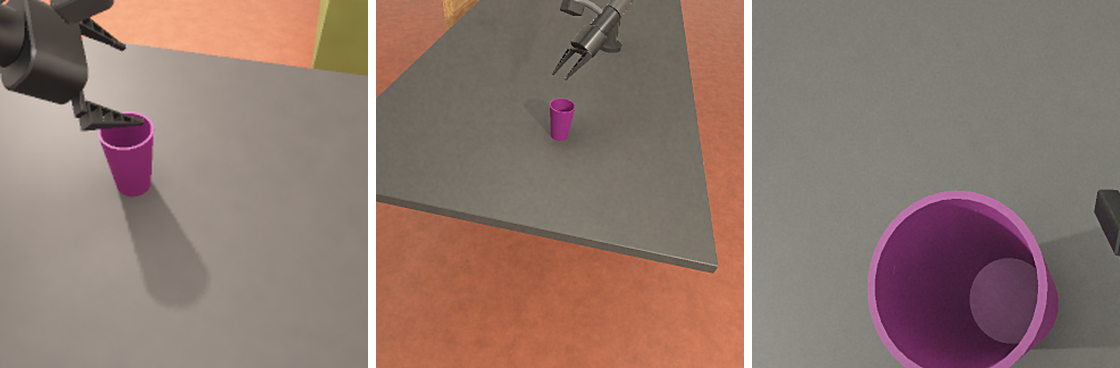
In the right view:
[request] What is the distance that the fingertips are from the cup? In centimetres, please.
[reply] 15.7
